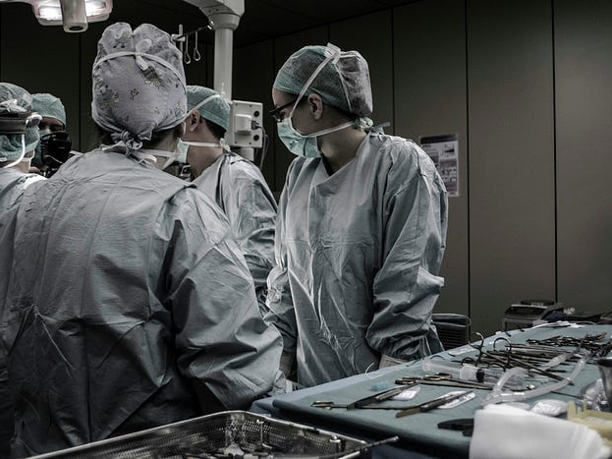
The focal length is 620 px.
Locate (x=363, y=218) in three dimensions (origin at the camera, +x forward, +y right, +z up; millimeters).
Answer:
(1924, 181, 34)

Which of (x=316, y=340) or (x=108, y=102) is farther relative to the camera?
(x=316, y=340)

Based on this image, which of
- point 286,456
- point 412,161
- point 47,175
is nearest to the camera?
point 286,456

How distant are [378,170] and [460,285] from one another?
336 centimetres

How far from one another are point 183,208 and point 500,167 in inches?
157

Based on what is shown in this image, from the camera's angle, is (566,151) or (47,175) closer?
(47,175)

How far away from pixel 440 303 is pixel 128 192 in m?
4.27

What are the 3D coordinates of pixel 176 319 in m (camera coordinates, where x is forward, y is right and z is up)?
(1.29, -0.27, -0.19)

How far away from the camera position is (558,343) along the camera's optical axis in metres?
1.72

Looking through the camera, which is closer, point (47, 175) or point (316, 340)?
point (316, 340)

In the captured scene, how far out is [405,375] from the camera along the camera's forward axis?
1405mm

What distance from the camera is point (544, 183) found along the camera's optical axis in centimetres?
463

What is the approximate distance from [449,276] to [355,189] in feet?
11.1

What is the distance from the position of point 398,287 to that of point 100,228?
0.89 metres

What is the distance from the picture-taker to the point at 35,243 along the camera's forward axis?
1.32m

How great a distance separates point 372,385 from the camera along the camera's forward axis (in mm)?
1289

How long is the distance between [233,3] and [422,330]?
5.25 feet

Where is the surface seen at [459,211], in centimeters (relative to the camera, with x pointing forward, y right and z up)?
(508, 127, 15)

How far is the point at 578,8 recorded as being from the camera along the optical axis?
4480 millimetres

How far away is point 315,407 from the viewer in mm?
1159

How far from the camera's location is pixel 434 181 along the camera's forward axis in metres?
1.96

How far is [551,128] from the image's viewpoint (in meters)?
4.60

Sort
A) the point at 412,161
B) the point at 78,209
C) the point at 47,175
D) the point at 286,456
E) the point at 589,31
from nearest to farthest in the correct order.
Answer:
the point at 286,456, the point at 78,209, the point at 412,161, the point at 47,175, the point at 589,31
